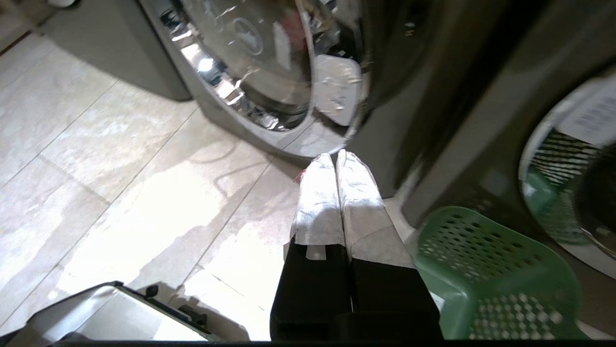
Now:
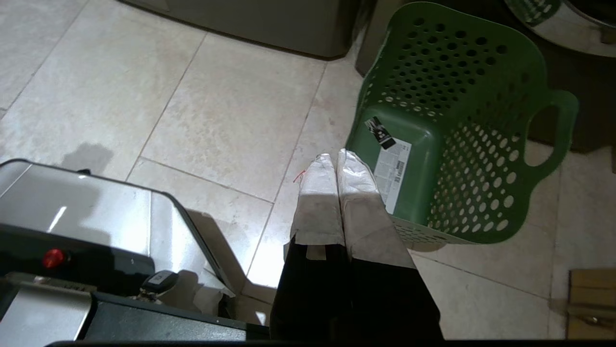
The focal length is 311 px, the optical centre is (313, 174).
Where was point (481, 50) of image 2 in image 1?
[516, 250]
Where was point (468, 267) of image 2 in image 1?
out of view
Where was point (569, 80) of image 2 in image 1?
out of view
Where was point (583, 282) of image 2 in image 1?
out of view
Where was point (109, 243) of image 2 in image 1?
out of view
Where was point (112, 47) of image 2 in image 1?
[197, 161]
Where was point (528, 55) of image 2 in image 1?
[562, 273]
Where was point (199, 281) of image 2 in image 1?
out of view
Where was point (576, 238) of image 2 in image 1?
out of view
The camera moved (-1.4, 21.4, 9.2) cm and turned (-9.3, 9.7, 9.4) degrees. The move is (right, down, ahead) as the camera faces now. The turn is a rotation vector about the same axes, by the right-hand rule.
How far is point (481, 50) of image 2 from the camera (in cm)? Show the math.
Same point in image 1: (516, 250)
Lens distortion: small
Corrected for the turn = (516, 250) rotated by (9.3, -9.7, -9.4) degrees = (450, 168)
Shift in y = 168 − 50 = 118 px
Pixels from centre = 168 − 174 = -6 px
Depth = (focal length × move down − pixels from centre × move ahead) ÷ shift = (311 × 21.4 − (-6) × 9.2) ÷ 118 = (6655.4 − (-55.2)) ÷ 118 = 6710.6 ÷ 118 = 56.9 cm
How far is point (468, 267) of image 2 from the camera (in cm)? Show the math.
Same point in image 1: out of view, so can't triangulate
Estimated depth ≈ 69.8 cm
